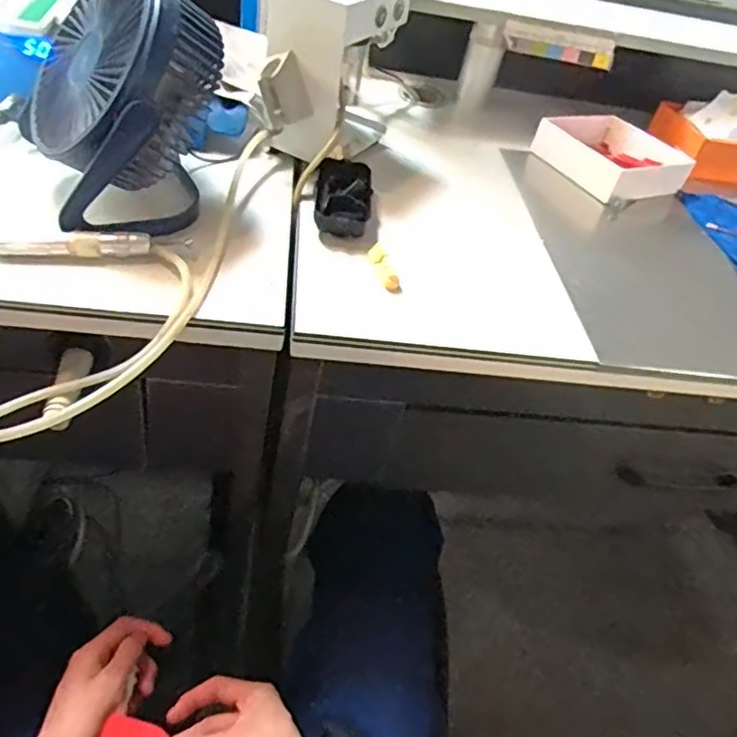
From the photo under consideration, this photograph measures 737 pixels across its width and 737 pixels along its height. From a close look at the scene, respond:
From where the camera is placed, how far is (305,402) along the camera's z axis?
1.776ft

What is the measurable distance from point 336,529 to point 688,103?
70.7 cm

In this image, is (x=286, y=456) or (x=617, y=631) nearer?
(x=286, y=456)

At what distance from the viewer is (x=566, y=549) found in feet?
4.514

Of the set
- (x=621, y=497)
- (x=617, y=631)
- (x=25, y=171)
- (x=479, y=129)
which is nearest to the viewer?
(x=25, y=171)

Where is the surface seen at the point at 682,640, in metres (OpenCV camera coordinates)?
(0.602, 0.516, 1.299)

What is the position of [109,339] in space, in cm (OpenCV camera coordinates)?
(-19.6, -2.3, 47.1)

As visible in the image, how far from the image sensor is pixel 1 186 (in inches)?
20.85

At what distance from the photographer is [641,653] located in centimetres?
124.5

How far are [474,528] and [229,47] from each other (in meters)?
1.001

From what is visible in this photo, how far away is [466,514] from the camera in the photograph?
1.320 m

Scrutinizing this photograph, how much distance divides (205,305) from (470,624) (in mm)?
931

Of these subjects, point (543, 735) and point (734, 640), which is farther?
point (734, 640)

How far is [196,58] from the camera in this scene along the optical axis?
1.487 feet

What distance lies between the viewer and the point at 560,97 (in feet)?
2.824

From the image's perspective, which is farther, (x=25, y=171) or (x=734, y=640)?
(x=734, y=640)

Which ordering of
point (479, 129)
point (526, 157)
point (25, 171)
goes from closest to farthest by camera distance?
point (25, 171)
point (526, 157)
point (479, 129)

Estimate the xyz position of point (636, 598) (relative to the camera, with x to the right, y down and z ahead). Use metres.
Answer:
(0.539, 0.457, 1.354)

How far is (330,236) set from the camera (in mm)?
550

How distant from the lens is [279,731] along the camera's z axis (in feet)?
1.763

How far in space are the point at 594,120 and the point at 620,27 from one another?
11.2 cm

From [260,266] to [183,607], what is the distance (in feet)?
2.392

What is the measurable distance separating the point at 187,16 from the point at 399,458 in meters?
0.419
